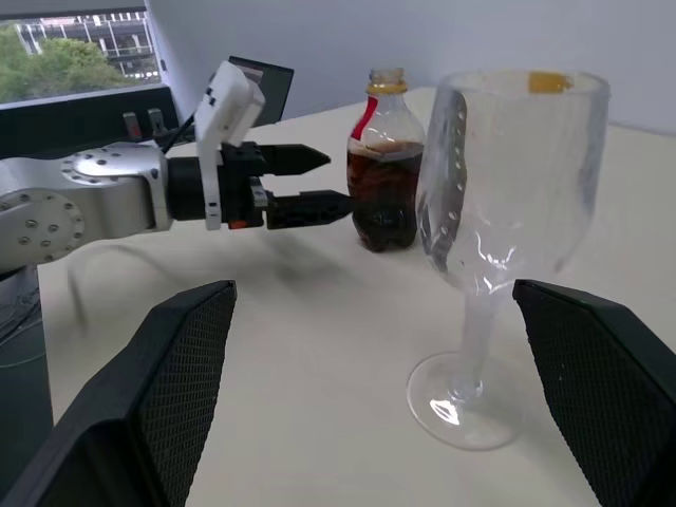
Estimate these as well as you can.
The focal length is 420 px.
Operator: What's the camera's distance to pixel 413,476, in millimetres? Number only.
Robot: 226
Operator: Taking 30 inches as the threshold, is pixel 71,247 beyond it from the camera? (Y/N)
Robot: N
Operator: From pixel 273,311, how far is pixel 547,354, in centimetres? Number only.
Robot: 28
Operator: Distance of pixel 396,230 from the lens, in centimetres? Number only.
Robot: 38
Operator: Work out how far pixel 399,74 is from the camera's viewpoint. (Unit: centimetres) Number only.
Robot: 32
